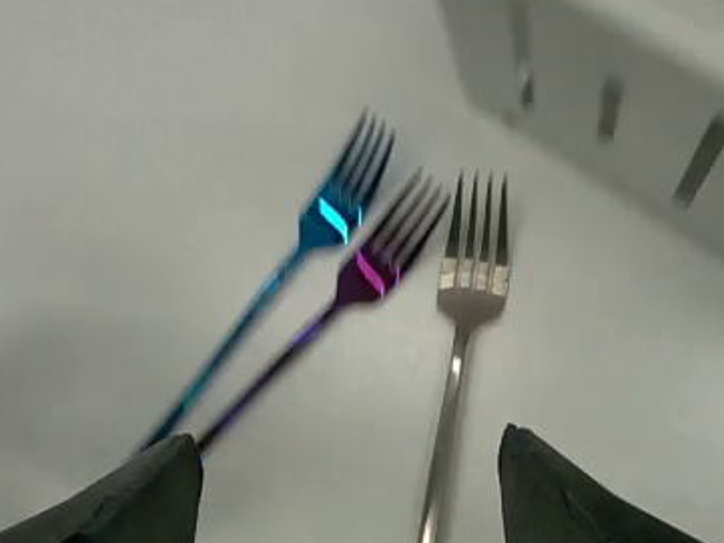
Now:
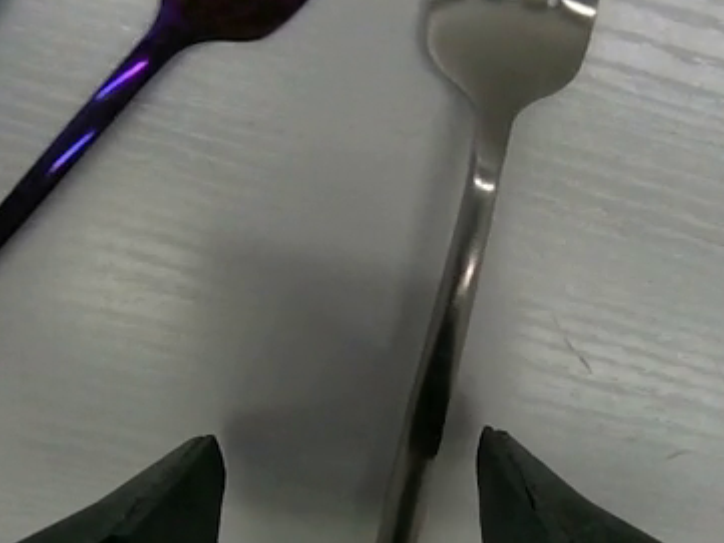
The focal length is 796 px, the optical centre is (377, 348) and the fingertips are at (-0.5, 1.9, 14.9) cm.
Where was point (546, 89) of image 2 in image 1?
[486, 320]
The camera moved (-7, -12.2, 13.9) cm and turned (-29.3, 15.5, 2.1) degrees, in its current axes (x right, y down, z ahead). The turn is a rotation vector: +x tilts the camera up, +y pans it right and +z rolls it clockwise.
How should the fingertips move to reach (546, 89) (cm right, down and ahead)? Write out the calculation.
In image 1: (486, 320)
Lens distortion: small
Without the rotation = (486, 320) rotated by (29.3, -15.5, -2.1) degrees = (254, -140)
Parallax in x = 254 - 546 = -292 px
Pixels from centre = 254 - 377 = -123 px
Depth = (focal length * move right - pixels from centre * move ahead) / parallax = (796 * (-7) - (-123) * 13.9) / (-292) = (-5572 - (-1709.7)) / (-292) = -3862.3 / (-292) = 13.2 cm
Right of the camera = (x - centre x) * depth / focal length = (546 - 377) * 13.2 / 796 = 2.8 cm
Down from the camera = (y - centre y) * depth / focal length = (89 - 348) * 13.2 / 796 = -4.3 cm
From the fingertips = (right, down, depth) - fingertips = (2.8, -4.3, 13.2) - (-0.5, 1.9, 14.9) = (3.3, -6.2, -1.7) cm
Between the fingers? no
